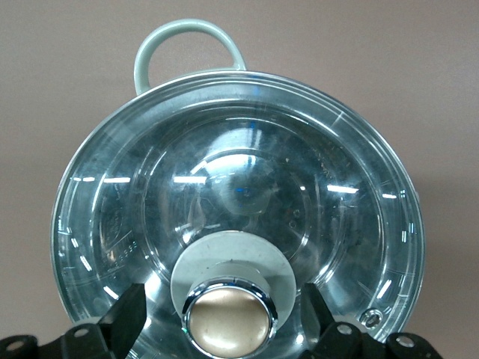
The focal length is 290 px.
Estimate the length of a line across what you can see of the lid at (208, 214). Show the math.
Real span ≈ 23.4 cm
Endpoints: (53, 214), (419, 214)
Apparent span = 419 - 53 = 366 px
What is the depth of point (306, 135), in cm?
19.2
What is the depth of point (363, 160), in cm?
18.1
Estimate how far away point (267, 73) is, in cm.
16.7
